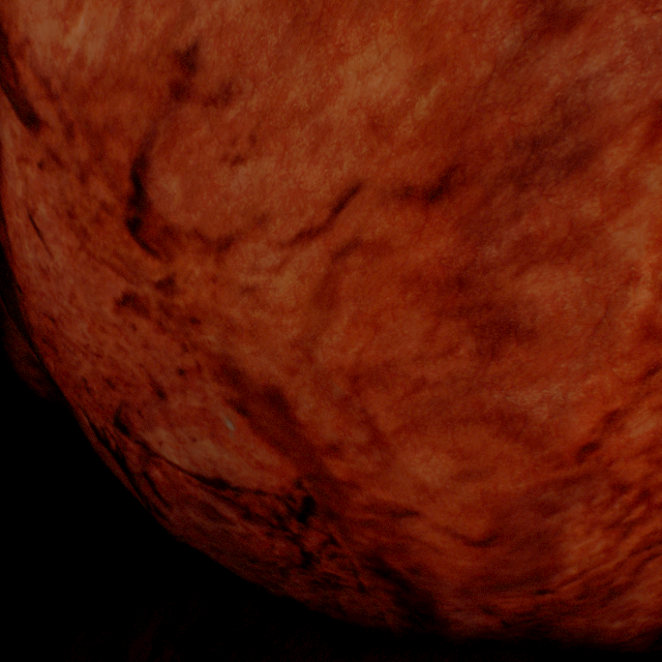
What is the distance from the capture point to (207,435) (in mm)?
3281

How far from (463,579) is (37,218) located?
5.20 metres

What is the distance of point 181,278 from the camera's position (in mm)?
2639

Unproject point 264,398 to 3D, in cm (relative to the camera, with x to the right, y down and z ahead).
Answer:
(-53, 54, 263)

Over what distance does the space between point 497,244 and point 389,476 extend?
1.59 m

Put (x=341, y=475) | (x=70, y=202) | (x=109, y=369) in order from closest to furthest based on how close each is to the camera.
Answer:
(x=341, y=475) → (x=70, y=202) → (x=109, y=369)

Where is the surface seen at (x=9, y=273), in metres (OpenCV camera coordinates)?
(-4.54, -0.81, 4.68)

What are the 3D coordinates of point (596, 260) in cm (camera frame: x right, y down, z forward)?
(120, -32, 150)

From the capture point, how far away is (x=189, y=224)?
2.38m

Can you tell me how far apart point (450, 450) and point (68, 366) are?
17.0 feet

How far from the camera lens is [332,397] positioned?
2.25 metres

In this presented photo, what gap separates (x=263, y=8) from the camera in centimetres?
182

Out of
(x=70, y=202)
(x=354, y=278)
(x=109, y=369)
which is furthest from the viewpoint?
(x=109, y=369)

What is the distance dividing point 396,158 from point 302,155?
0.56 meters

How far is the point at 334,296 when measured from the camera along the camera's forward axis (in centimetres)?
204

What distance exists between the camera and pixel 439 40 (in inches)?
60.7

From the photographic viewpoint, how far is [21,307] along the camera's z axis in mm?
4938

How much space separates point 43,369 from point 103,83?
222 inches

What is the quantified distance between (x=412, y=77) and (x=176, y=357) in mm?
2775

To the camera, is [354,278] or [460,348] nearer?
[460,348]

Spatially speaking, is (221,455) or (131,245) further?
(221,455)

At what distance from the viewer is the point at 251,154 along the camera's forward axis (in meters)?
2.04

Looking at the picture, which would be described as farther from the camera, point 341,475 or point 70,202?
point 70,202
